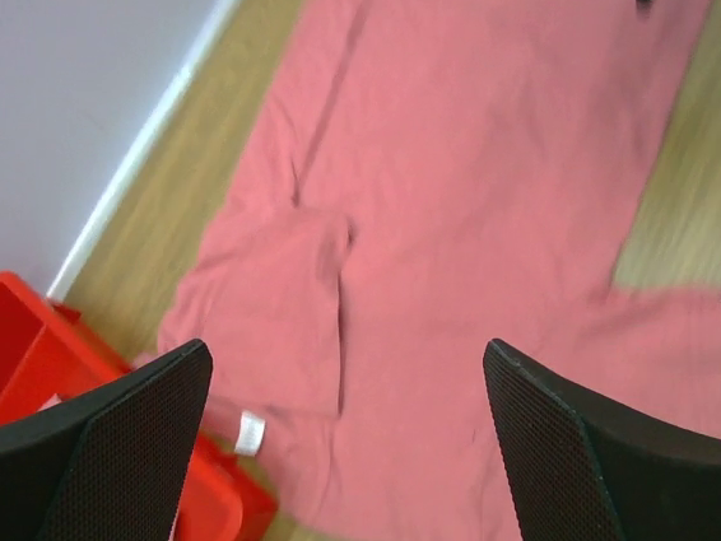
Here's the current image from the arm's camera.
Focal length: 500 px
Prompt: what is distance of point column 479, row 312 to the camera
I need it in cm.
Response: 41

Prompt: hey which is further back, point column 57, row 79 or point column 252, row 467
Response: point column 57, row 79

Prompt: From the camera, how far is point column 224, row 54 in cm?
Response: 64

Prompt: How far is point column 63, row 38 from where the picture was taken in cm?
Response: 56

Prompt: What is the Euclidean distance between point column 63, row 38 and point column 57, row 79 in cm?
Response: 4

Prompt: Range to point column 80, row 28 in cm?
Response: 57

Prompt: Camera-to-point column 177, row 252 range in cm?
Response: 57

